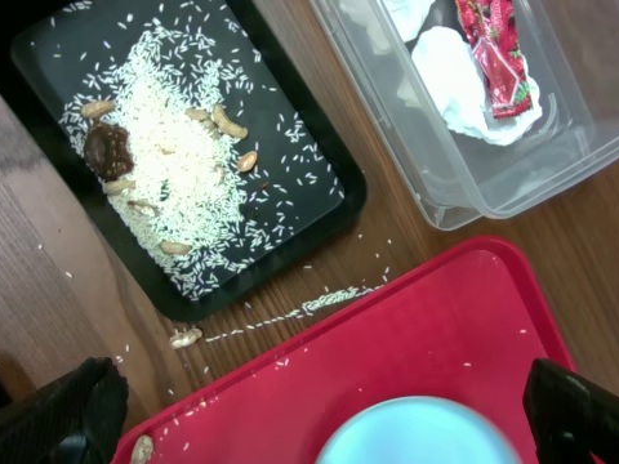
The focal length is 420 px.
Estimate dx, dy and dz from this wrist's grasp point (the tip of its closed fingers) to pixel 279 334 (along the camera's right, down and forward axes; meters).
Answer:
(-0.029, 0.055, 0.271)

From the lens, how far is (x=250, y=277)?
35.0cm

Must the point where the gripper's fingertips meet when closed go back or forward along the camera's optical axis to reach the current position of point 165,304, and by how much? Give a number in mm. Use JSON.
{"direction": "forward", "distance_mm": 236}

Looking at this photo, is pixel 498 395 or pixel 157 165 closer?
pixel 157 165

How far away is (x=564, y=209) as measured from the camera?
1.301ft

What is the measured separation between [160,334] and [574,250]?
394 millimetres

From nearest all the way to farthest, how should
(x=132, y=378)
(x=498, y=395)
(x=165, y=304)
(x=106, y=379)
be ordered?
(x=106, y=379) < (x=165, y=304) < (x=132, y=378) < (x=498, y=395)

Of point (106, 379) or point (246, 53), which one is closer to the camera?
point (106, 379)

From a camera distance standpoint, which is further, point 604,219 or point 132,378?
point 604,219

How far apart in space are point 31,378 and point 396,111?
0.37 meters

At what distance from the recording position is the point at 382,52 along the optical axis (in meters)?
0.34

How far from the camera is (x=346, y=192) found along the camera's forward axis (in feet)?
1.20

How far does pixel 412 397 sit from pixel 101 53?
15.33 inches

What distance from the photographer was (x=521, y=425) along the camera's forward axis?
0.40m

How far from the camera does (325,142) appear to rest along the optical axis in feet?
1.17

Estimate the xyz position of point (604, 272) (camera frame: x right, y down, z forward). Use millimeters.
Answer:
(296, 41, 405)

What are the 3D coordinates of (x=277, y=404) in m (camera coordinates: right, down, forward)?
(-0.027, 0.150, 0.366)

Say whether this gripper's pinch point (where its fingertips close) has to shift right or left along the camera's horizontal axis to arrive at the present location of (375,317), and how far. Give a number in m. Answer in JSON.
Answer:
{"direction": "right", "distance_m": 0.057}

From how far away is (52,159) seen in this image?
1.014 ft

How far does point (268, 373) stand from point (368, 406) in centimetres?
9.6

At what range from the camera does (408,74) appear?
0.26 metres

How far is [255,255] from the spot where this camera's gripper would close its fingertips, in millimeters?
267

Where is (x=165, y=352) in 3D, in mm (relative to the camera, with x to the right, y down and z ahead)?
(-120, 101, 355)

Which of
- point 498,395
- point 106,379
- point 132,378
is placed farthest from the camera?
point 498,395

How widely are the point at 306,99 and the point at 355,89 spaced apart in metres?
0.05

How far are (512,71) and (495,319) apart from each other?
0.22 metres

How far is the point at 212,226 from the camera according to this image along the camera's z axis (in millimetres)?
351
